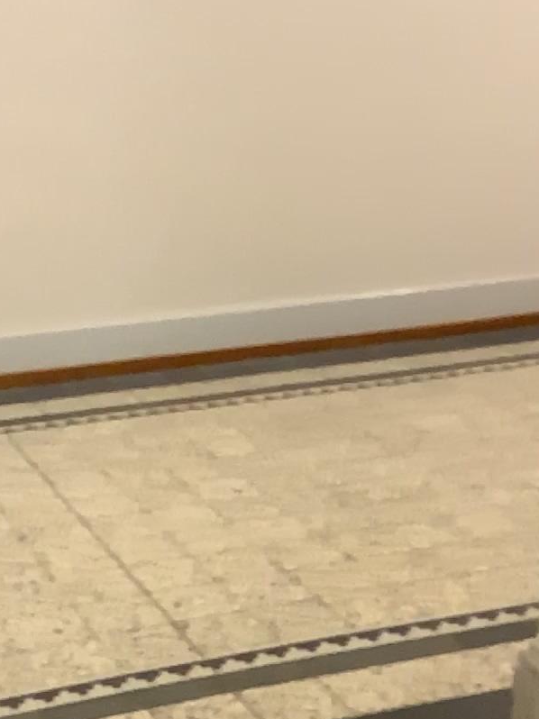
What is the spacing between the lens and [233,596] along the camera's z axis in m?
3.65

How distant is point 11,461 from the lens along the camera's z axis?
15.6ft

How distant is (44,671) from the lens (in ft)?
10.6

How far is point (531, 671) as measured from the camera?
9.31ft

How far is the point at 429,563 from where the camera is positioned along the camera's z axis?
153 inches

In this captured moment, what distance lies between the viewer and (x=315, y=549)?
397 centimetres
